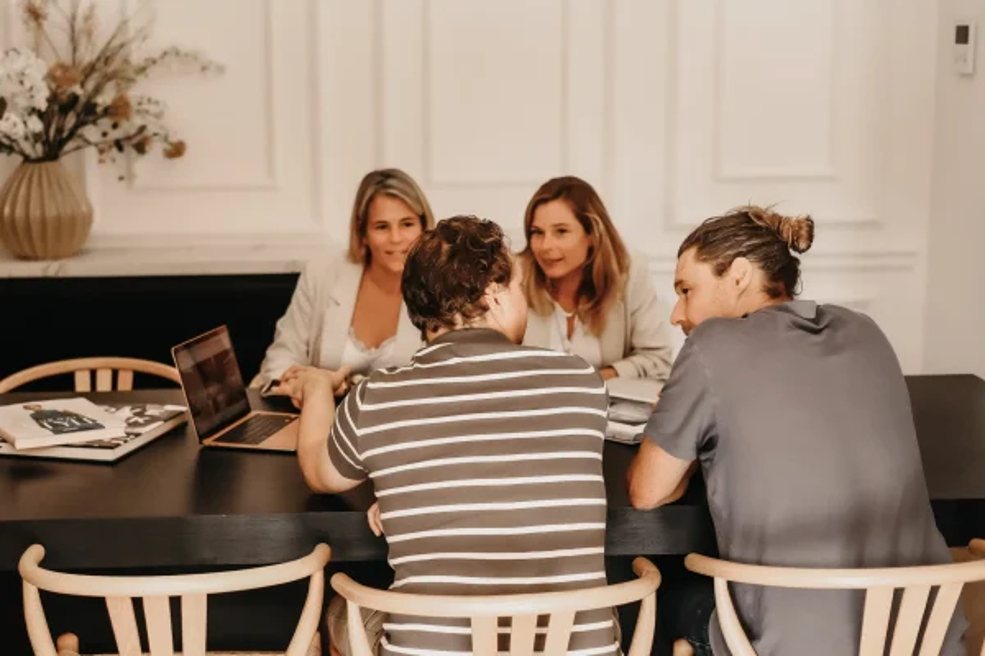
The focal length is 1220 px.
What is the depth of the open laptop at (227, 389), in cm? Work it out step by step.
Edge pixels: (189, 415), (298, 415)
Actual size ≈ 21.0 cm
Apparent size = 298 − 189 = 109 px
Depth = focal length × actual size ÷ apparent size = 1220 × 21.0 ÷ 109 = 235.0 cm
